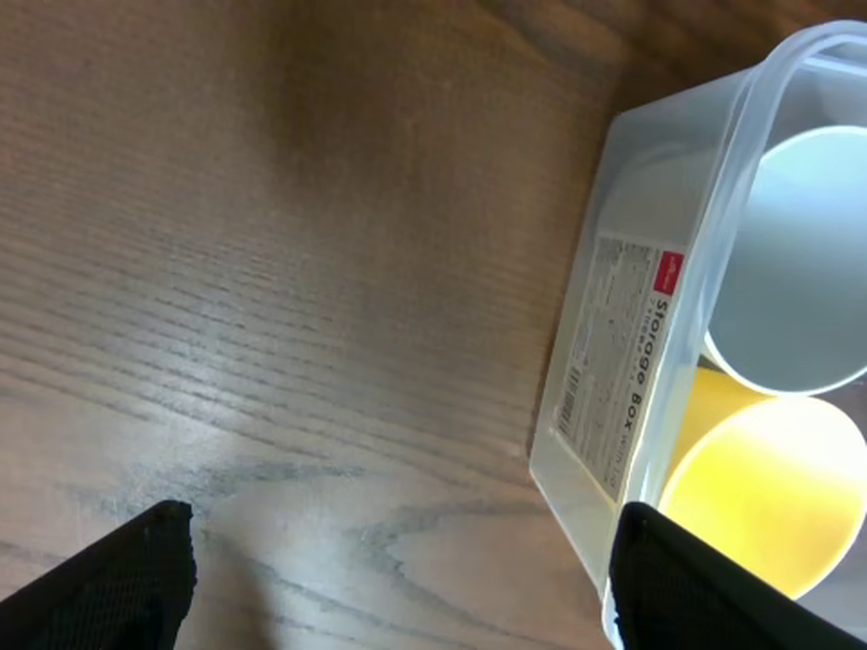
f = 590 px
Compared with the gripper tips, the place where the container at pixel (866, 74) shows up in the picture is higher.
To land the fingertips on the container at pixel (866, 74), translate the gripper 12 cm to the right, 6 cm up and 9 cm forward.
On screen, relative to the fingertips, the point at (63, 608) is lower.
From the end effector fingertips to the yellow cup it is 17 cm.
